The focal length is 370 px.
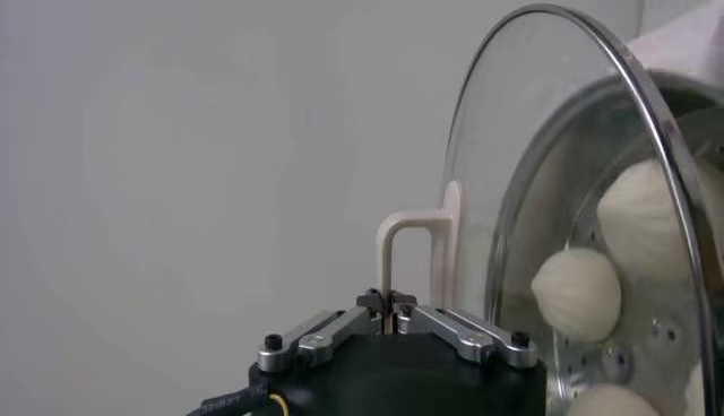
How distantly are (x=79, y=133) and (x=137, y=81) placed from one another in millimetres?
119

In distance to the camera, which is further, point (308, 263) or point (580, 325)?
point (308, 263)

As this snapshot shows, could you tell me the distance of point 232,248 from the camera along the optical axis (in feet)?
1.827

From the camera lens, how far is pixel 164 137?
1.796 ft

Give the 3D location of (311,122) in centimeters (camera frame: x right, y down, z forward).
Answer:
(-7.8, -12.9, 54.0)

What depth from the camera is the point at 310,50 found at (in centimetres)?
53.1

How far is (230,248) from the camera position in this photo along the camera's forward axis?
1.827 feet

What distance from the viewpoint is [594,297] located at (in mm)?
286

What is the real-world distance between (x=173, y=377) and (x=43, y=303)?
0.757 feet

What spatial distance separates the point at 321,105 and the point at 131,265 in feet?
1.235

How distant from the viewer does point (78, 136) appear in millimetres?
551

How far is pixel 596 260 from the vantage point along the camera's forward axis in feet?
0.978

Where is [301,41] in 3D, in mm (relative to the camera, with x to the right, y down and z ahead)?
(-92, -244, 531)

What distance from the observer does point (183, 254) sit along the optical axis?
1.836 ft

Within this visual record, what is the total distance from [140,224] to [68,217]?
0.372ft

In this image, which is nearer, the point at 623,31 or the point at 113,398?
the point at 623,31

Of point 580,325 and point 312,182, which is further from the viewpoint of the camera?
point 312,182

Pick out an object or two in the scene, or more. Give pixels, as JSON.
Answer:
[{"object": "cover", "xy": [543, 170]}]
